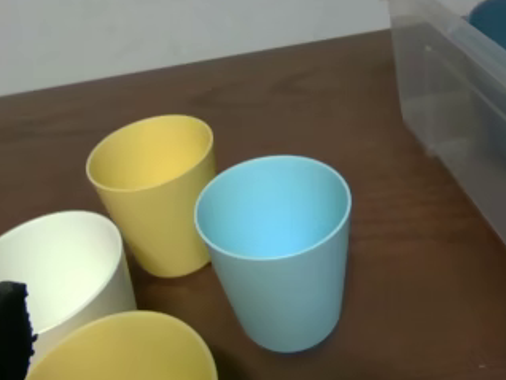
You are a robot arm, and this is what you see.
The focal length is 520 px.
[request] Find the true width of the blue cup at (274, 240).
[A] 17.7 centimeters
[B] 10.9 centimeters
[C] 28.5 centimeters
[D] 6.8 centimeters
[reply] D
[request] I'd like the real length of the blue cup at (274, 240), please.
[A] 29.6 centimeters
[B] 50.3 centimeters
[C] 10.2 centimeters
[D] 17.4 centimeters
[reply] C
